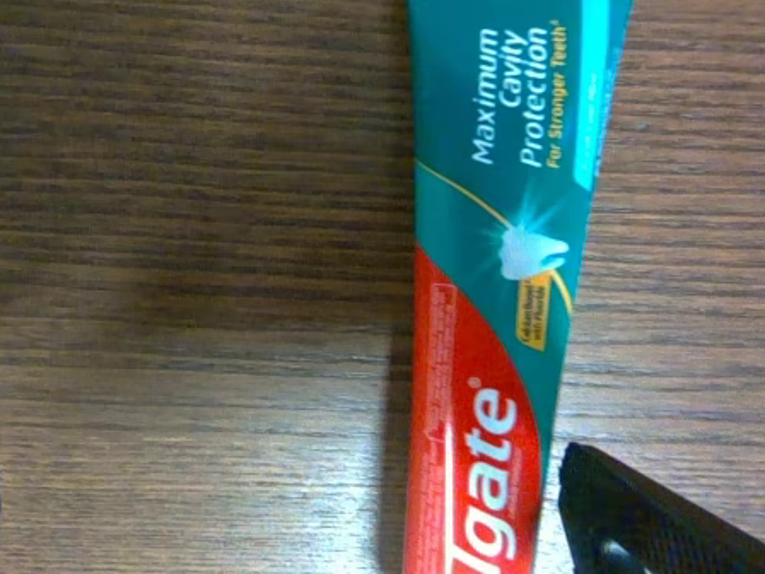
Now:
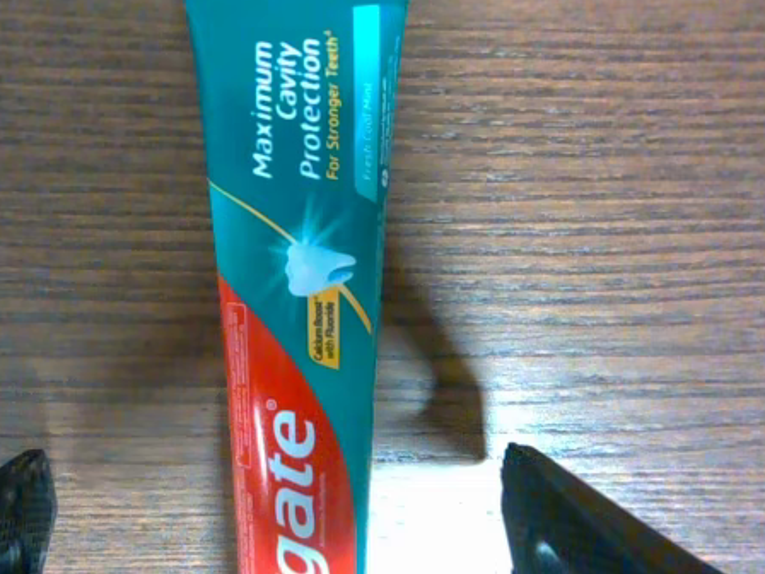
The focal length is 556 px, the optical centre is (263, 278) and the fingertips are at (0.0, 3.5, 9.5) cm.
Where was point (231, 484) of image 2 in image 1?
[410, 457]
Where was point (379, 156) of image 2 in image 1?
[597, 146]
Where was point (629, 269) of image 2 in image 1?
out of view
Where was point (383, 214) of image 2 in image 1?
[591, 203]
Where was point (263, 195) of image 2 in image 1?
[481, 180]
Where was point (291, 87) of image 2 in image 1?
[515, 76]
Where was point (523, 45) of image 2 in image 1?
[723, 38]
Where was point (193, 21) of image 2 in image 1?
[413, 4]
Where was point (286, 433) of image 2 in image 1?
[487, 409]
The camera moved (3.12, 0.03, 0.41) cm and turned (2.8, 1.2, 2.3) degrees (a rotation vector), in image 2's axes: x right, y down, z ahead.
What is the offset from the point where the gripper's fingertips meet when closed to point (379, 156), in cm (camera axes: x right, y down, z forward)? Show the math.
Match in image 1: (597, 146)
Lens distortion: small
With the camera's turn undone = (597, 146) rotated by (-2.8, -1.2, -2.3) degrees = (573, 163)
Shift in x = 573 − 379 = 194 px
Pixels from centre = 573 − 263 = 310 px
Depth = (focal length × move right − pixels from centre × move ahead) / shift = (556 × 3.12 − 310 × 0.41) / 194 = (1734.72 − 127.1) / 194 = 1607.62 / 194 = 8.3 cm
Right of the camera = (x − centre x) × depth / focal length = (379 − 263) × 8.3 / 556 = 1.7 cm
Down from the camera = (y − centre y) × depth / focal length = (156 − 278) × 8.3 / 556 = -1.8 cm
Offset = (right, down, depth) − fingertips = (1.7, -1.8, 8.3) − (0.0, 3.5, 9.5) = (1.7, -5.3, -1.2) cm
Between the fingers? no
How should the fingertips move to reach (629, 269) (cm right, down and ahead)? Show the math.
Match in image 1: out of view, so can't triangulate
Depth by eye ≈ 10.1 cm
Right of the camera = (x − centre x) × depth / focal length = (629 − 263) × 10.1 / 556 = 6.6 cm
Down from the camera = (y − centre y) × depth / focal length = (269 − 278) × 10.1 / 556 = -0.2 cm
Offset = (right, down, depth) − fingertips = (6.6, -0.2, 10.1) − (0.0, 3.5, 9.5) = (6.6, -3.7, 0.6) cm
Between the fingers? no
